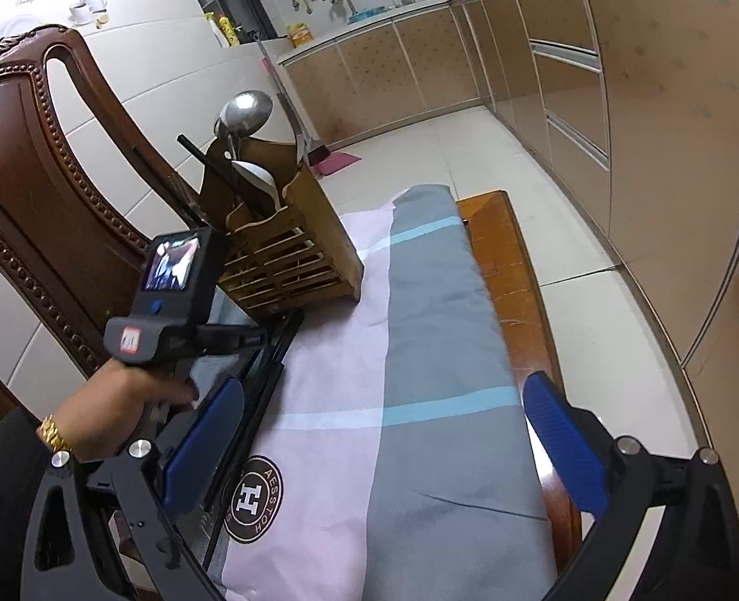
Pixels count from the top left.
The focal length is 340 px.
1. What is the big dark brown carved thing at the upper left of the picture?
It is the back of a wooden chair.
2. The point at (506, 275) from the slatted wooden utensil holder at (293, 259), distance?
~7.7 inches.
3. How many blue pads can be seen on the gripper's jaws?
Two blue pads.
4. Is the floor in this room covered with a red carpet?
No, the floor is covered with pale tiles.
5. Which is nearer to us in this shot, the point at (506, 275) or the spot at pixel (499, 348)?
The spot at pixel (499, 348).
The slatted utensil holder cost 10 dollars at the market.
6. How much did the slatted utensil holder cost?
It cost 10 dollars.
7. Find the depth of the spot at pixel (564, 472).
~2.9 inches.
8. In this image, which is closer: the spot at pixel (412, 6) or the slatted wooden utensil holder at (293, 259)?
The slatted wooden utensil holder at (293, 259).
